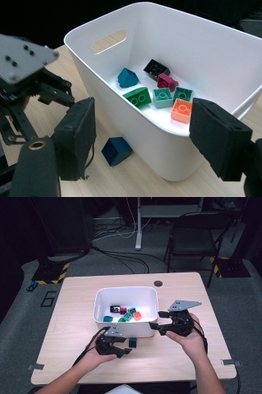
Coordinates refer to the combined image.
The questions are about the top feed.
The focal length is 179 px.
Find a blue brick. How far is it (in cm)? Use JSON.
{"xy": [116, 150], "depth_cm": 27.4}
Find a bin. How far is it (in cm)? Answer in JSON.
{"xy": [183, 20], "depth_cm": 29.1}
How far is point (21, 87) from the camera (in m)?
0.207
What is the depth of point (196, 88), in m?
0.343
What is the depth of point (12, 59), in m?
0.174
